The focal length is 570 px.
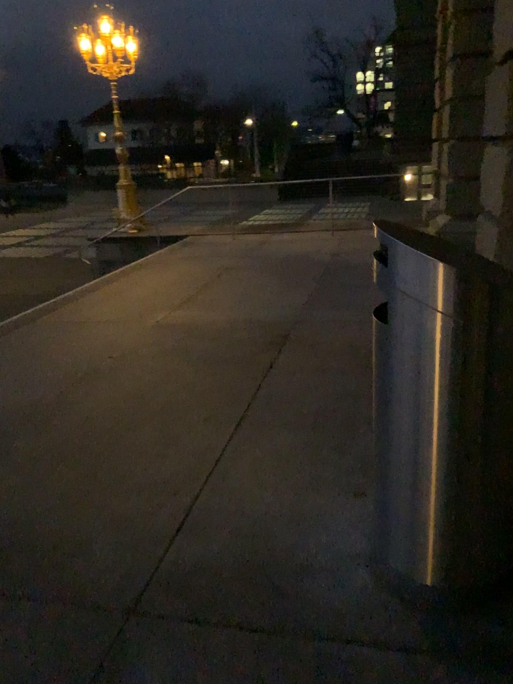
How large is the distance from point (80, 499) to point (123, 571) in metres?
0.60

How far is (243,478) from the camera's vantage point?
9.12 ft

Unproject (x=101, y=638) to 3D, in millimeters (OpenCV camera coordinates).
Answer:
(-514, 1016, 1902)

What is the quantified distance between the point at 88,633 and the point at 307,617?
29.3 inches

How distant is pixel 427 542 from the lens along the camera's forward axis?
1875mm

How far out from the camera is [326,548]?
2254 mm

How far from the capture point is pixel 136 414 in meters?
3.56

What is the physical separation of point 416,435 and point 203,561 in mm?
1015

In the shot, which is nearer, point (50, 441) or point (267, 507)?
point (267, 507)

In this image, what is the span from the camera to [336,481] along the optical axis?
2.70 metres

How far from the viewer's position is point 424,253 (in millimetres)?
1612

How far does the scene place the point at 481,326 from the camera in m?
1.61

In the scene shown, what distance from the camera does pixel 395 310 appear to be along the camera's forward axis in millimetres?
1735

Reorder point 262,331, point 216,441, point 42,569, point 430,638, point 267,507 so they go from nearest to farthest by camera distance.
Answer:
point 430,638
point 42,569
point 267,507
point 216,441
point 262,331

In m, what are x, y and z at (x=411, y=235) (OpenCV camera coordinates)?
(0.47, -0.30, 1.72)

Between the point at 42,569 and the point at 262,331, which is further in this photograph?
the point at 262,331

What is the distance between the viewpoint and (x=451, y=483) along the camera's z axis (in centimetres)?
179

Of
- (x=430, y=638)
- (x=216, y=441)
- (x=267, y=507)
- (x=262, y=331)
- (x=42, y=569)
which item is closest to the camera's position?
(x=430, y=638)

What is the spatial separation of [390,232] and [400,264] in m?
0.12

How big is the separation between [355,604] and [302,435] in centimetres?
125

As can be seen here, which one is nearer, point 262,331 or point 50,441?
point 50,441

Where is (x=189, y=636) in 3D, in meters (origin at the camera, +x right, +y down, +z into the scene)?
(-0.22, 1.00, 1.89)

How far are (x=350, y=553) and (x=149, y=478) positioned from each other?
3.59ft
